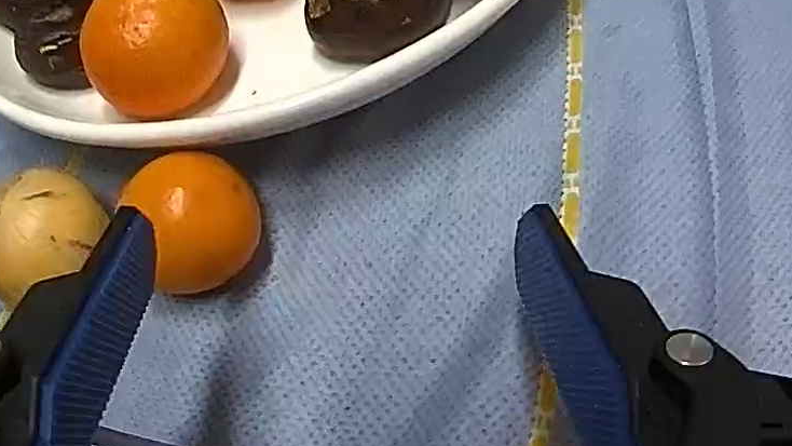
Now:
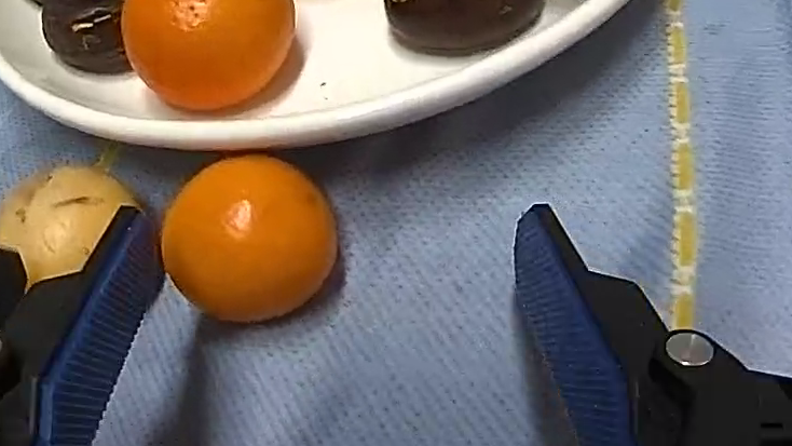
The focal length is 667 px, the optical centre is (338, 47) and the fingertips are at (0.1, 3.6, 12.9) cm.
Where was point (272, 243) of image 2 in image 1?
[203, 225]
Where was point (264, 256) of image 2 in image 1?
[196, 236]
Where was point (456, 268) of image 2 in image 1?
[367, 247]
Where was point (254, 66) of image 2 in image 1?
[193, 77]
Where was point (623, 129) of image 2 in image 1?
[519, 123]
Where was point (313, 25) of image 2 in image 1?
[247, 41]
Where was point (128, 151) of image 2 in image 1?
[89, 153]
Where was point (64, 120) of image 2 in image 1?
[34, 128]
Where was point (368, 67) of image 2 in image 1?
[293, 75]
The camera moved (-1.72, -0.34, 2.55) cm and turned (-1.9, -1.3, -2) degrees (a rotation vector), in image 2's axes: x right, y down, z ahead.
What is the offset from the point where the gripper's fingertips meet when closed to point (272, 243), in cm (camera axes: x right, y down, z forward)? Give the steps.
Match in image 1: (203, 225)
Lens distortion: too large to triangulate
Depth: about 12.9 cm
Right of the camera = (x - centre x) * depth / focal length = (272 - 338) * 12.9 / 667 = -1.3 cm
Down from the camera = (y - centre y) * depth / focal length = (243 - 47) * 12.9 / 667 = 3.8 cm
From the fingertips = (right, down, depth) - fingertips = (-1.3, 3.8, 12.9) - (0.1, 3.6, 12.9) = (-1.4, 0.2, 0.0) cm
If I closed now, would that point be between the fingertips? yes
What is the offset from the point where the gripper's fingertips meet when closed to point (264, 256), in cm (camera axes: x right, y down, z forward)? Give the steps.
Match in image 1: (196, 236)
Lens distortion: too large to triangulate
Depth: about 12.8 cm
Right of the camera: about -1.5 cm
Down from the camera: about 4.2 cm
From the fingertips = (right, down, depth) - fingertips = (-1.5, 4.2, 12.8) - (0.1, 3.6, 12.9) = (-1.6, 0.6, -0.1) cm
If I closed now, would that point be between the fingertips? yes
